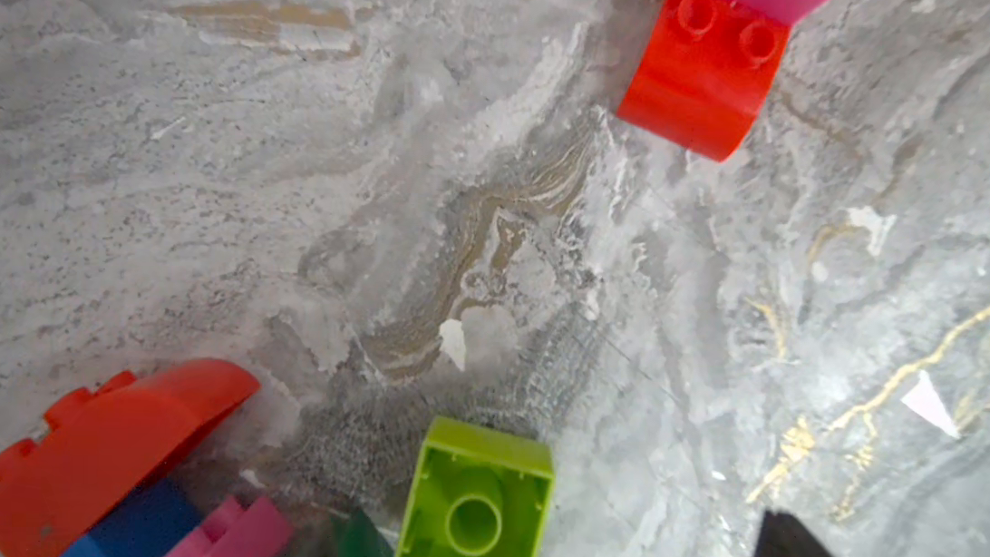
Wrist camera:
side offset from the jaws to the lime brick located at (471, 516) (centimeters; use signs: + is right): -1.8
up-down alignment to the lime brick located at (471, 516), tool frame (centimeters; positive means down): 4.2
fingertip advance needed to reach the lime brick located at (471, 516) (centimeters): 3.6
